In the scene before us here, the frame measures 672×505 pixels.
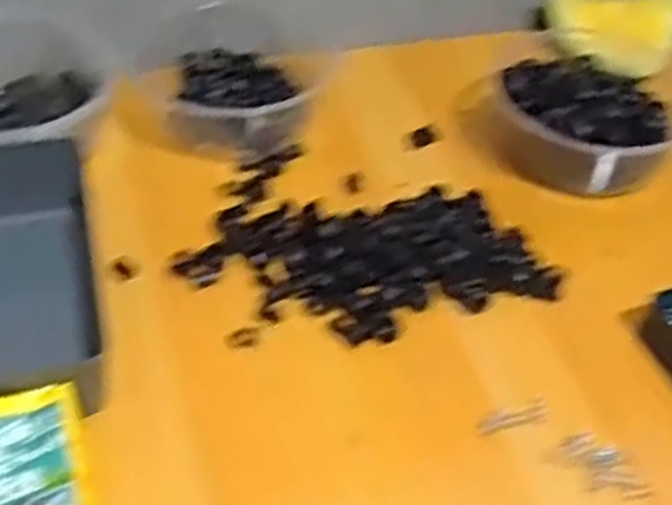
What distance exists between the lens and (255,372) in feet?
1.710

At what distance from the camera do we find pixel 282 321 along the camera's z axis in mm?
550

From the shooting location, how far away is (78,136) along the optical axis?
60.9cm

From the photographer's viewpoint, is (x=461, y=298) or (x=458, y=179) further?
(x=458, y=179)

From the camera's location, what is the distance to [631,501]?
0.470m

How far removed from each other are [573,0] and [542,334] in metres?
0.313

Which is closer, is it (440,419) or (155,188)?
(440,419)

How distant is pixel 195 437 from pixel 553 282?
23.6cm

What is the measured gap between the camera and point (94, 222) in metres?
0.599

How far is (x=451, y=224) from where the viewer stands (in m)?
0.586

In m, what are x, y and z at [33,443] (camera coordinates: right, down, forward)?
(-0.140, 0.089, 0.446)

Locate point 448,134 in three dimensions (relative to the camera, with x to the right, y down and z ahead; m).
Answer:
(0.081, -0.084, 0.683)

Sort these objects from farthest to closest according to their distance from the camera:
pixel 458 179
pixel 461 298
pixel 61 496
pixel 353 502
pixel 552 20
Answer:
pixel 552 20 → pixel 458 179 → pixel 461 298 → pixel 353 502 → pixel 61 496

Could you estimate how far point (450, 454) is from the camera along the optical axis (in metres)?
0.488

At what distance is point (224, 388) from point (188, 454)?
4.4cm

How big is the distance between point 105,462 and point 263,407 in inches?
3.36

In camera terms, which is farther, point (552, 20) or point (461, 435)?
point (552, 20)

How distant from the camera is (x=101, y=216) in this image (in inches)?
23.90

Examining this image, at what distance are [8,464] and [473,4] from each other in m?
0.488

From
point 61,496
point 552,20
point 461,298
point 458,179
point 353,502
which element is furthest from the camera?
point 552,20

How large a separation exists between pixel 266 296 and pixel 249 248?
0.146ft

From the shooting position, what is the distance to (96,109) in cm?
61.0

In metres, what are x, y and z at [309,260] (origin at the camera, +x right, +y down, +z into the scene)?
(-0.016, 0.005, 0.573)
